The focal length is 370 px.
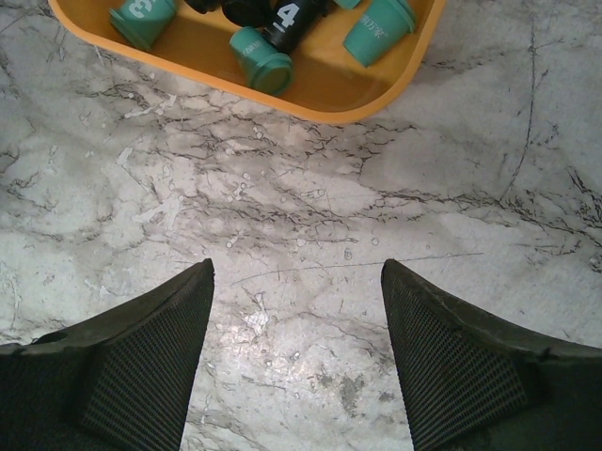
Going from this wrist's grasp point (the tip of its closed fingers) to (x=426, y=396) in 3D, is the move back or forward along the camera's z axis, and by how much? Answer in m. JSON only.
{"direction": "back", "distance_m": 0.053}

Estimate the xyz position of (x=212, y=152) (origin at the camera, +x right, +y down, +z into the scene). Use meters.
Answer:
(-0.071, -0.058, 0.287)

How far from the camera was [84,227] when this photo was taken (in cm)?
30.9

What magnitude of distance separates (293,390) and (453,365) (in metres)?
0.235

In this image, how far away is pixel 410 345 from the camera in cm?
10.9

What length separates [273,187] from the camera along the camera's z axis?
0.281 meters

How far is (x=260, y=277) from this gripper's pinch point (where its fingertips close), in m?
0.142

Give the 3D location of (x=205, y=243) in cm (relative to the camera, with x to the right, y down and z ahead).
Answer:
(-7.7, 1.3, 29.2)

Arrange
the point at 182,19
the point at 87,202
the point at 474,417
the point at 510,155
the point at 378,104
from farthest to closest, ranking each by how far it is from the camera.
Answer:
the point at 87,202
the point at 182,19
the point at 510,155
the point at 378,104
the point at 474,417

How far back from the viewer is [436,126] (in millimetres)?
260

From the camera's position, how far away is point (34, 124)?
1.021 feet

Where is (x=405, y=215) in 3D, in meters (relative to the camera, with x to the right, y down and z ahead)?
(0.074, -0.009, 0.267)

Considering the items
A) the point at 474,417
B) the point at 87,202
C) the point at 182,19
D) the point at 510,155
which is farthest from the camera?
the point at 87,202

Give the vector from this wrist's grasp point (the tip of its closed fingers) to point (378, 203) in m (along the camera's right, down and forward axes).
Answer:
(0.061, -0.036, 0.120)

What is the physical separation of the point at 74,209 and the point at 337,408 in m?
0.270

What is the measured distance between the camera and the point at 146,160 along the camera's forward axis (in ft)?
0.973

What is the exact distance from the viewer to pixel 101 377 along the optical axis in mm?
69

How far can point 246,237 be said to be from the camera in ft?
0.941

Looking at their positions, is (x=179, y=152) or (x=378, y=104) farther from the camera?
(x=179, y=152)

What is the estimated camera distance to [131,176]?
0.300 meters

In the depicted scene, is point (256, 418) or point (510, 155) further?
point (256, 418)

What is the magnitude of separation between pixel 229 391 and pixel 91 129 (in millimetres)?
243

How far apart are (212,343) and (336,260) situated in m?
0.121

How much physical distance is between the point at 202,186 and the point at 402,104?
0.531ft

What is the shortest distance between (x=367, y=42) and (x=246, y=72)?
82mm

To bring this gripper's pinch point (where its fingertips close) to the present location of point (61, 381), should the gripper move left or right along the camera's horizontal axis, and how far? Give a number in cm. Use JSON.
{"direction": "left", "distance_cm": 3.2}

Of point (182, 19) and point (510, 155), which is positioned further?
point (182, 19)
